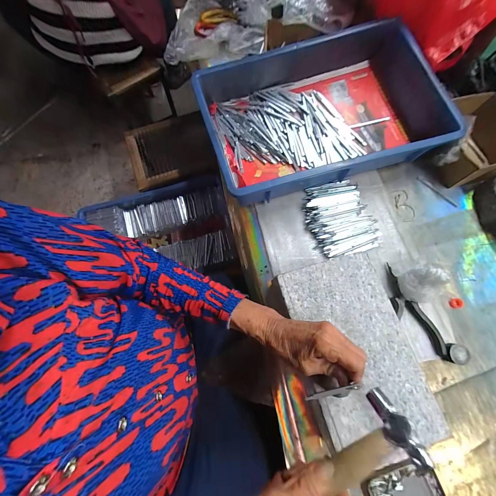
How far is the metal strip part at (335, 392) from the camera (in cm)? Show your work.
Edges: (305, 399), (359, 387)
True size ≈ 5.5 cm
Size in pixels = √((359 - 305)² + (399 - 387)²) = 55 px
Focal length ≈ 230 px
Distance from the camera = focal length × true size / size in pixels = 230 × 5.5 / 55 = 23.0 cm
